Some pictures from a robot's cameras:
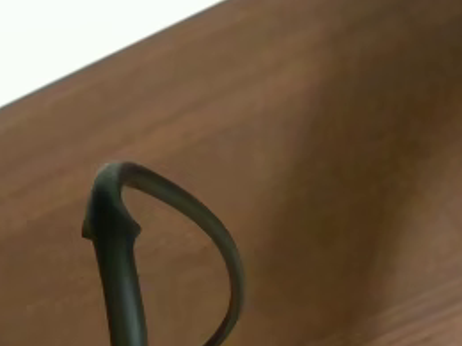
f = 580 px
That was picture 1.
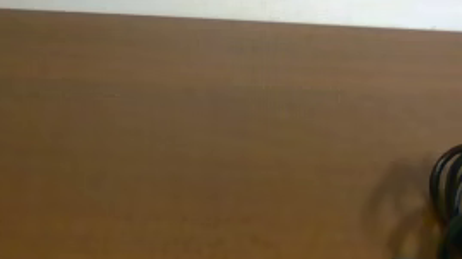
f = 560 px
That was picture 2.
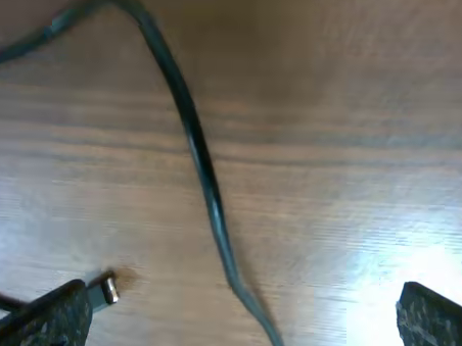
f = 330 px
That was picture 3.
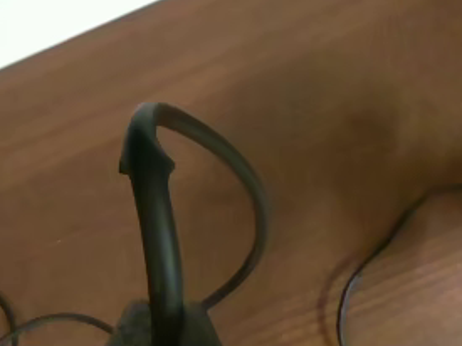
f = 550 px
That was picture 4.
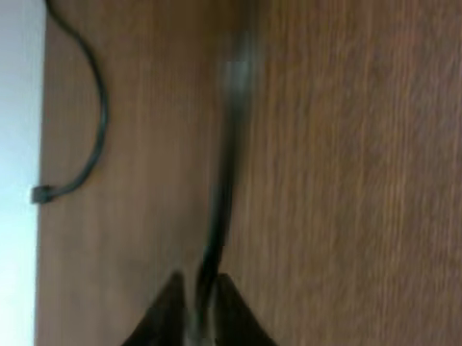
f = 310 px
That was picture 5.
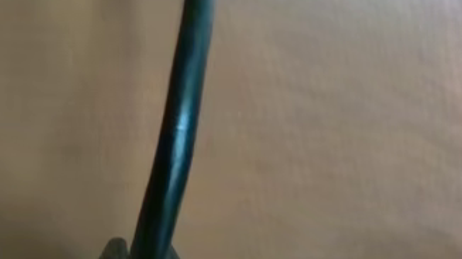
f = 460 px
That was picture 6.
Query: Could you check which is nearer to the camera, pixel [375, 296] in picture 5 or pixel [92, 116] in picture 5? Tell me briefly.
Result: Closer: pixel [375, 296] in picture 5
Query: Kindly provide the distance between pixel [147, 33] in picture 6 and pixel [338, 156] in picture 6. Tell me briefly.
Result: Best guess: 0.075 metres.
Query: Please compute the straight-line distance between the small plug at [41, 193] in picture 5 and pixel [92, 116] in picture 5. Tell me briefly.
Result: About 0.098 metres apart.
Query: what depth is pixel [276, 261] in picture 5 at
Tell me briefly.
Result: Estimated at 0.153 metres.
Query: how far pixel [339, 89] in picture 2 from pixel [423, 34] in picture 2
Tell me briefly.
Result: Close to 0.184 metres.
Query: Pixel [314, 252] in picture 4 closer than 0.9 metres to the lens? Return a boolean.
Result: true
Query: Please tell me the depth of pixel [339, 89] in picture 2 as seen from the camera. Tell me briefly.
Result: About 0.525 metres.
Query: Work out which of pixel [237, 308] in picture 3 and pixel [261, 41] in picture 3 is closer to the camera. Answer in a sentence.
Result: Pixel [261, 41] in picture 3 is nearer the lens.
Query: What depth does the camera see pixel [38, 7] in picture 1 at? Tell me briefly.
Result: 0.551 metres, roughly.
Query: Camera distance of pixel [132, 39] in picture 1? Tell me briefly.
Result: 0.663 metres from the camera.
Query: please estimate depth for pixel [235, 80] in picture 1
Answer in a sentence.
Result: Pixel [235, 80] in picture 1 sits about 0.646 metres away.
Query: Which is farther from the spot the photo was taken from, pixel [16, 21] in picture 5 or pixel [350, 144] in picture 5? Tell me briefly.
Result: Pixel [16, 21] in picture 5, I'd say.
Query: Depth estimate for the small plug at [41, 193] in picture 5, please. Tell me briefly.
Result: 0.273 metres, roughly.
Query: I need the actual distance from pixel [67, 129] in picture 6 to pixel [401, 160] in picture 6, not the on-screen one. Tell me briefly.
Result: Looks like 0.112 metres.
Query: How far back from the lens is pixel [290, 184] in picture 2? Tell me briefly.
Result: Roughly 0.404 metres from the viewpoint.
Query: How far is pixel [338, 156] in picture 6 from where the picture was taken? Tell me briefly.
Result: About 0.161 metres.
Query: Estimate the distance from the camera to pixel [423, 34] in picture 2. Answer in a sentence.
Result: The depth is 0.654 metres.
